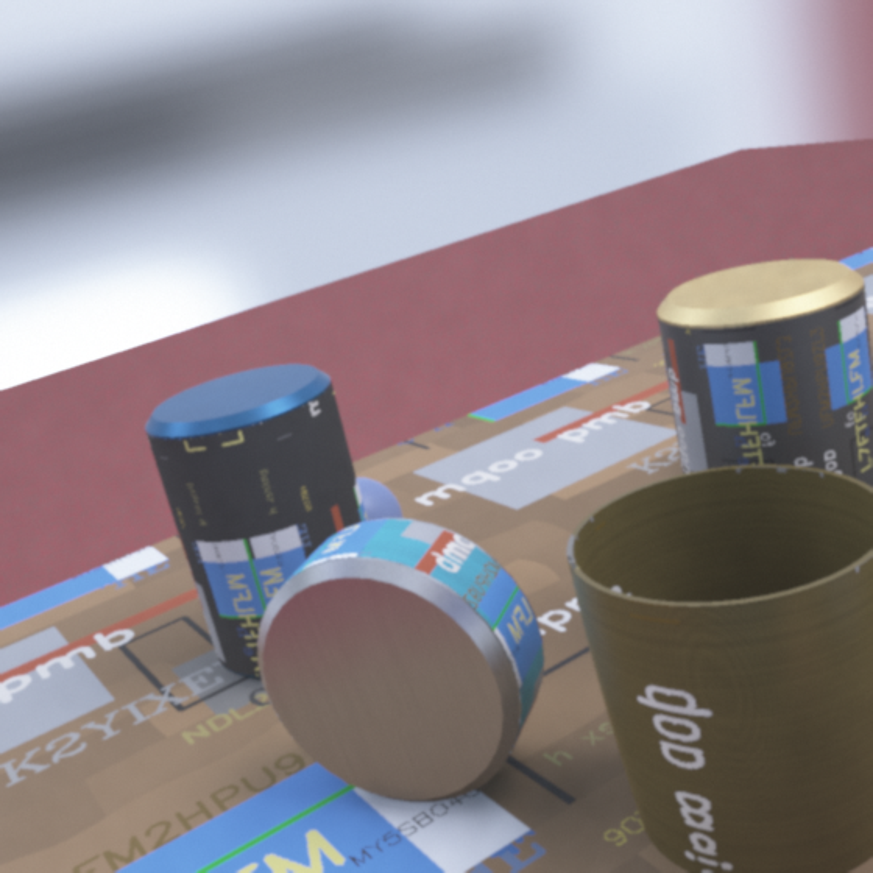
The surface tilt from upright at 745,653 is 2 degrees.
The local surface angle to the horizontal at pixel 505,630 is 70 degrees.
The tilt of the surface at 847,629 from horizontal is 88 degrees.
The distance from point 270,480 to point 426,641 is 0.117 m.
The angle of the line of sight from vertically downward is 72 degrees.
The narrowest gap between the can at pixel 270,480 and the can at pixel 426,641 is 0.050 m.
